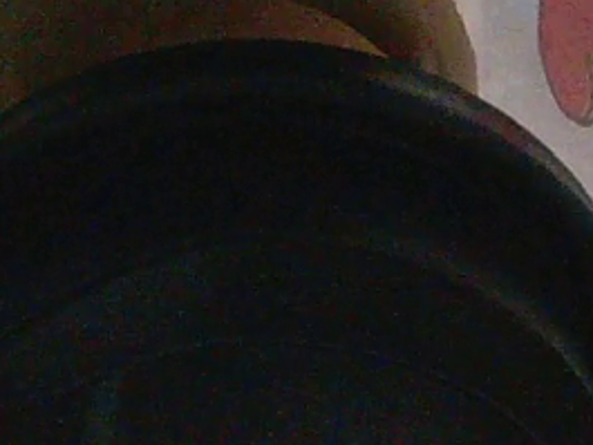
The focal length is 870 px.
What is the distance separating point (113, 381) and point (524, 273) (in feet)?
0.12

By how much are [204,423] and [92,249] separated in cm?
1.6

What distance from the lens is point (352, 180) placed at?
75 millimetres

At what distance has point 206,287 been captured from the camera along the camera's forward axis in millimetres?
65

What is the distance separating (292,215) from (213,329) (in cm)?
1.1

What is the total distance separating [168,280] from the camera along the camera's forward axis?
0.212ft

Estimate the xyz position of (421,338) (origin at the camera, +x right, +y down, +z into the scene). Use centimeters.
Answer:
(0.9, 0.9, 6.7)

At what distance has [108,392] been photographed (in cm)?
6.7

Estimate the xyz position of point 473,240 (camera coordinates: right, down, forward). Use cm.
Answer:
(1.5, 0.1, 7.6)

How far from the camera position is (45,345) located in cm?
6.5

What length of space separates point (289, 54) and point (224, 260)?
0.076 ft

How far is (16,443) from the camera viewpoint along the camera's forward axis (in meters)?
0.07

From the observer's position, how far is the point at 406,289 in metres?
0.07

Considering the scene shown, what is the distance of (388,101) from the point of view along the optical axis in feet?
0.25

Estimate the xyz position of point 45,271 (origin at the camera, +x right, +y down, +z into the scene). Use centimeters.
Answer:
(-2.0, 0.4, 6.8)

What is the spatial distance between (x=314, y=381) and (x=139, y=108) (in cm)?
2.7

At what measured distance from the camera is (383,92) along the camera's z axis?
2.99 inches

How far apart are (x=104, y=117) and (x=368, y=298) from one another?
0.03 m
